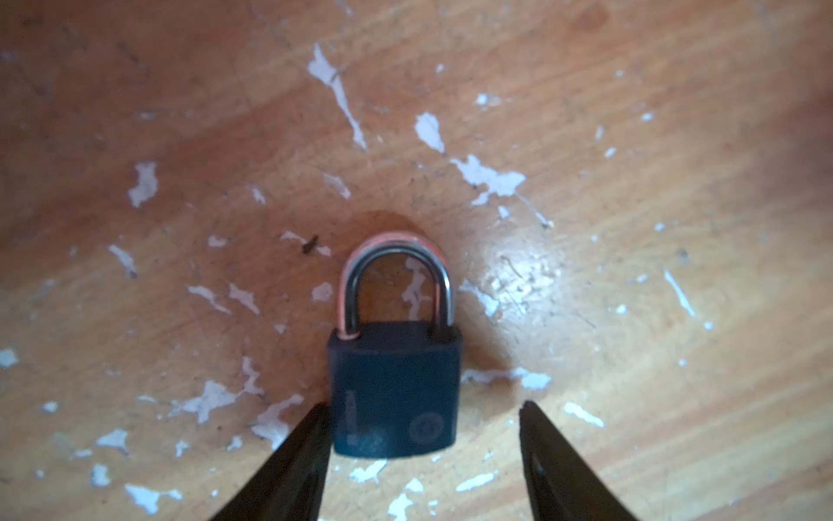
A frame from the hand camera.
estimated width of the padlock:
3.7 centimeters.
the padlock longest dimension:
6.1 centimeters.
